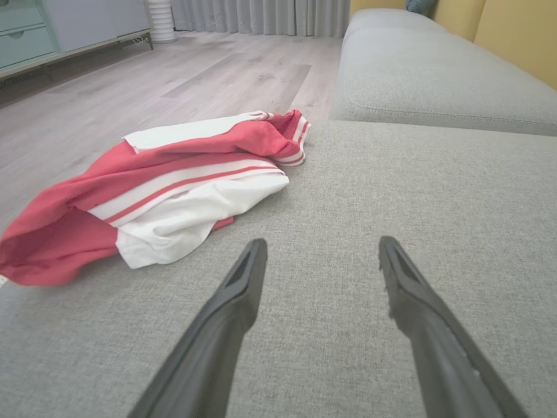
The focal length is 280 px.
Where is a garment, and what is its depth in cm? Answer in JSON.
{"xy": [171, 186], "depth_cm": 20.3}
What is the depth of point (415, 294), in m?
0.08
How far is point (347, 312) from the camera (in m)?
0.17
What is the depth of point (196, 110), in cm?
141.1
